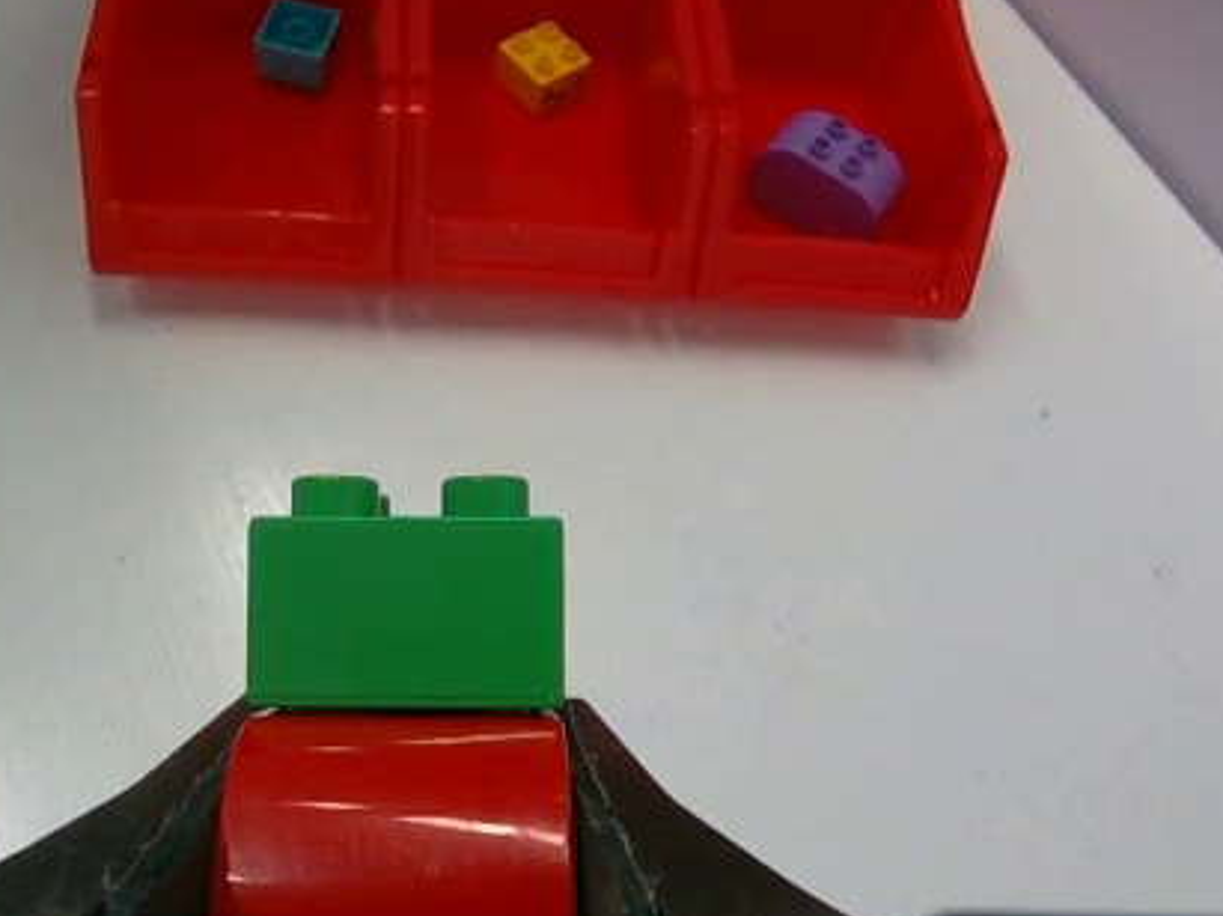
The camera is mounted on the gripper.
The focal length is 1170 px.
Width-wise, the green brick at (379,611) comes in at 1.8 cm.
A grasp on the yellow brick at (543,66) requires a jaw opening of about 3.9 cm.
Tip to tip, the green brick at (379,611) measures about 3.1 cm.
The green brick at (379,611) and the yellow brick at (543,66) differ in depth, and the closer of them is the green brick.
